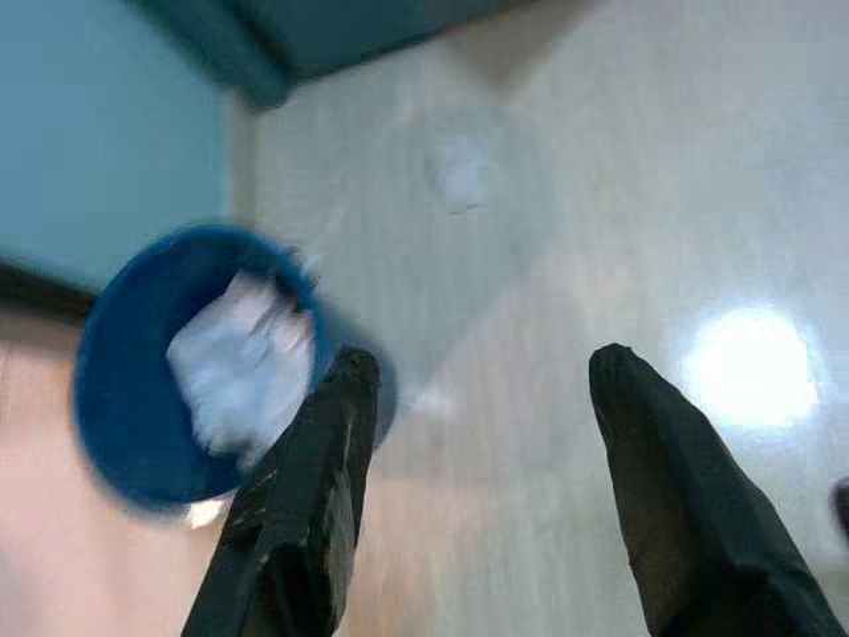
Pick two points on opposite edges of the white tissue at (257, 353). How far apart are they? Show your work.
True size ≈ 19.6 cm
Opposite edges: (192, 424), (295, 312)
Size in pixels = √((295 - 192)² + (424 - 312)²) = 152 px
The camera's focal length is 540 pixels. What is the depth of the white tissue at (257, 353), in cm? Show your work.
Distance from the camera = focal length · true size / size in pixels = 540 · 19.6 / 152 = 69.6 cm
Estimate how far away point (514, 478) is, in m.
0.757
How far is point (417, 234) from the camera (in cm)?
87.8
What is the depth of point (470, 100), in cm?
90.6
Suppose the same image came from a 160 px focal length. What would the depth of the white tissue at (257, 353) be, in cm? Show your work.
Distance from the camera = focal length · true size / size in pixels = 160 · 19.6 / 152 = 20.6 cm
